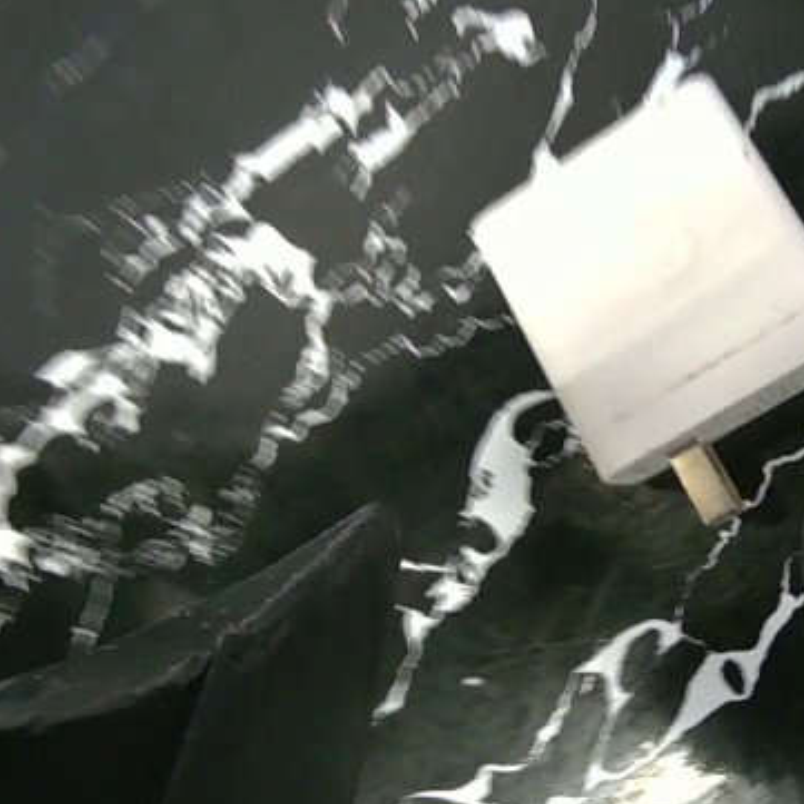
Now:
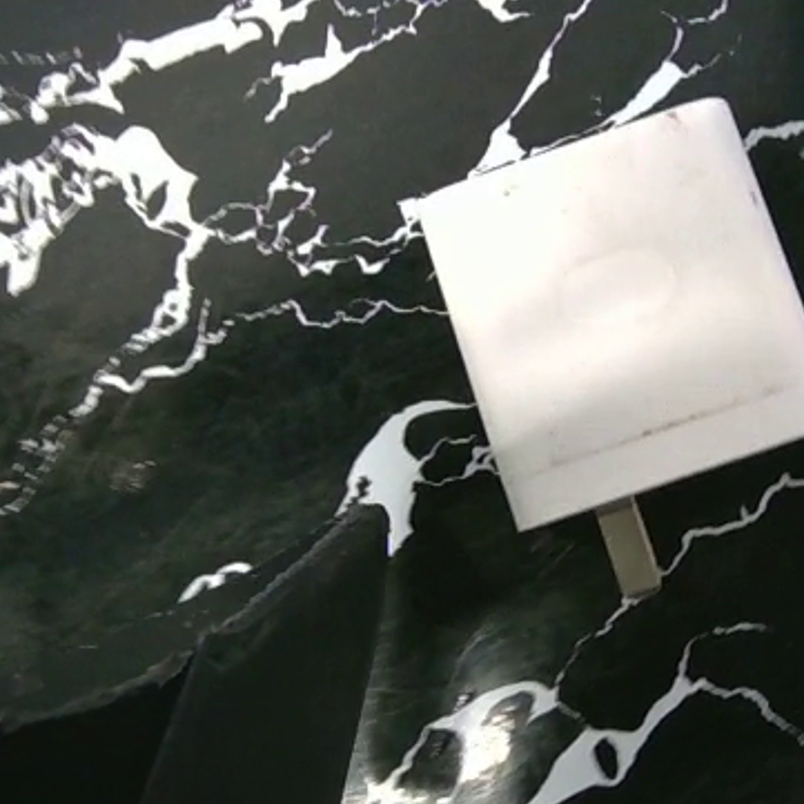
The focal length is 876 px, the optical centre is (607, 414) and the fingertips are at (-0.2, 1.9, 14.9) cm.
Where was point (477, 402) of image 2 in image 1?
[552, 383]
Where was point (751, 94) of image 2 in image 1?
[749, 62]
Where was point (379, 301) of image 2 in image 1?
[468, 318]
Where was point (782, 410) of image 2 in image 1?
out of view
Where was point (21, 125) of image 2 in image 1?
[184, 250]
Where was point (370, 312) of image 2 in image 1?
[466, 332]
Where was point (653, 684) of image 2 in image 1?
[762, 605]
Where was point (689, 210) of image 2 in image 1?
[693, 177]
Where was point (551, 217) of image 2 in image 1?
[580, 211]
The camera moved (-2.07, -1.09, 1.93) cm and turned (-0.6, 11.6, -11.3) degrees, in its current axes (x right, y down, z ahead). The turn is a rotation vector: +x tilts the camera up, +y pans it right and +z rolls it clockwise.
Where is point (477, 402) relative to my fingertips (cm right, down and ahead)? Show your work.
Same point in image 1: (552, 383)
Lens distortion: small
Corrected for the turn = (552, 383) rotated by (0.6, -11.6, 11.3) degrees = (379, 344)
Shift in x = 379 − 477 = -98 px
Pixels from centre = 379 − 607 = -228 px
Depth = (focal length × move right − pixels from centre × move ahead) / shift = (876 × (-2.07) − (-228) × 1.93) / (-98) = (-1813.32 − (-440.04)) / (-98) = -1373.28 / (-98) = 14.0 cm
Right of the camera = (x − centre x) × depth / focal length = (477 − 607) × 14.0 / 876 = -2.1 cm
Down from the camera = (y − centre y) × depth / focal length = (402 − 414) × 14.0 / 876 = -0.2 cm
From the fingertips = (right, down, depth) − fingertips = (-2.1, -0.2, 14.0) − (-0.2, 1.9, 14.9) = (-1.9, -2.1, -0.9) cm
Between the fingers? no
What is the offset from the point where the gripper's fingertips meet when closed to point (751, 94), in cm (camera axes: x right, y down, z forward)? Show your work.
Same point in image 1: (749, 62)
Lens distortion: small
Corrected for the turn = (749, 62) rotated by (0.6, -11.6, 11.3) degrees = (638, 75)
Shift in x = 638 − 751 = -113 px
Pixels from centre = 638 − 607 = 31 px
Depth = (focal length × move right − pixels from centre × move ahead) / shift = (876 × (-2.07) − 31 × 1.93) / (-113) = (-1813.32 − 59.83) / (-113) = -1873.15 / (-113) = 16.6 cm
Right of the camera = (x − centre x) × depth / focal length = (751 − 607) × 16.6 / 876 = 2.7 cm
Down from the camera = (y − centre y) × depth / focal length = (94 − 414) × 16.6 / 876 = -6.1 cm
From the fingertips = (right, down, depth) − fingertips = (2.7, -6.1, 16.6) − (-0.2, 1.9, 14.9) = (2.9, -8.0, 1.7) cm
Between the fingers? no
